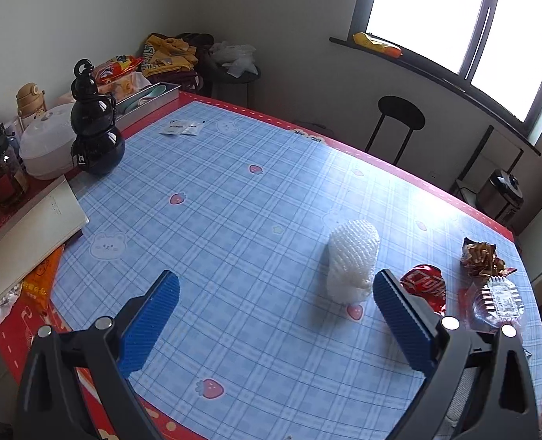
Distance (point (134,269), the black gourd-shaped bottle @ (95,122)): 26.7 centimetres
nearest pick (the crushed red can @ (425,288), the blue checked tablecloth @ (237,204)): the crushed red can
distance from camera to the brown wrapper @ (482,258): 30.0 centimetres
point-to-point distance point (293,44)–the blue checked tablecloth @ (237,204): 108.0 centimetres
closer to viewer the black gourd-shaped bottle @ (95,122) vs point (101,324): point (101,324)
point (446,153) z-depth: 115.7 centimetres
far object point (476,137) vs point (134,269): point (476,137)
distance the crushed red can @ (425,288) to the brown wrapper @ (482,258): 14.2 centimetres
